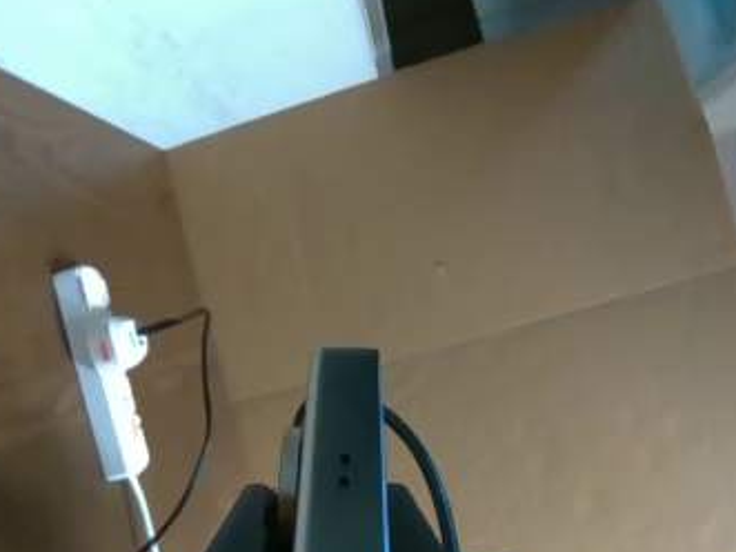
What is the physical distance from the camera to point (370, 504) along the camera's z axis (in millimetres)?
77

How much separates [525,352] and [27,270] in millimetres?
664

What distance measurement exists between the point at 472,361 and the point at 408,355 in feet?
0.300

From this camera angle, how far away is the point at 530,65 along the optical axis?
3.393ft

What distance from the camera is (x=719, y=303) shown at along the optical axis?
39.10 inches

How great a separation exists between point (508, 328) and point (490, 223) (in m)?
0.150

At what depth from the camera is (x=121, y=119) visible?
931 millimetres

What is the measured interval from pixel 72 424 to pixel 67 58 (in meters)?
0.363

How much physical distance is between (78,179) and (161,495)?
1.188 ft

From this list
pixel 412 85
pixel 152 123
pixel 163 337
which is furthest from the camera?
pixel 412 85

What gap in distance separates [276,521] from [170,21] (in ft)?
2.304

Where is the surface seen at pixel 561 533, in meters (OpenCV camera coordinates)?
(0.264, 0.353, 1.009)

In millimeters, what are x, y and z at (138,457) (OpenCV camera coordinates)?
(-226, 178, 700)

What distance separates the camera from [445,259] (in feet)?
3.422

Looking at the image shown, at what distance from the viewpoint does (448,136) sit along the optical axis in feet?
3.435

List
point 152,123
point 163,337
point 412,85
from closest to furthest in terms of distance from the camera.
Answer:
1. point 163,337
2. point 152,123
3. point 412,85

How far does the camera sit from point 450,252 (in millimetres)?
1042

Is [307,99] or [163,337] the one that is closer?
[163,337]

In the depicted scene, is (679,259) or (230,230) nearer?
(679,259)

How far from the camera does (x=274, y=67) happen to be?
90.9cm

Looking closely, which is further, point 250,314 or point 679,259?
point 250,314

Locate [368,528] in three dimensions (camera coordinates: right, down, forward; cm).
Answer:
(0.0, 2.6, 7.4)

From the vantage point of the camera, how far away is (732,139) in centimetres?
324.3
